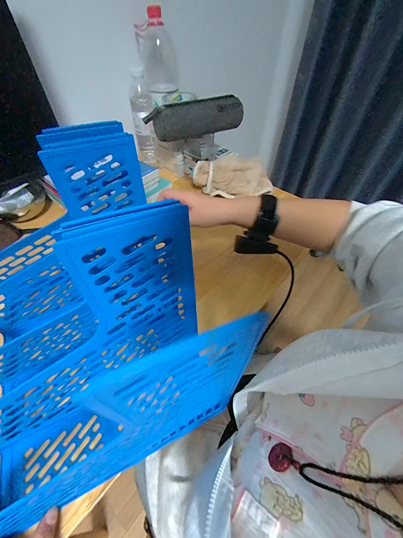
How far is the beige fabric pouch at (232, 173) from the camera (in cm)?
57.8
